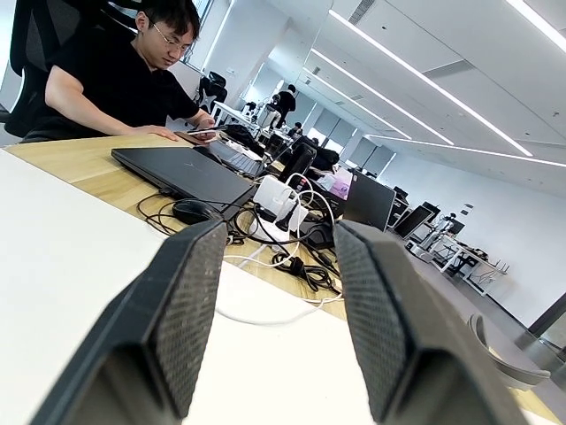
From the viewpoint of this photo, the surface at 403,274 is 6.3 cm away.
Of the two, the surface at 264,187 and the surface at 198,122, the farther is the surface at 198,122.
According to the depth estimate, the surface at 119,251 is 33.5 cm from the camera.
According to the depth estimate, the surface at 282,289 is 45.7 cm from the camera.
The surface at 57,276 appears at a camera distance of 25.9 cm.
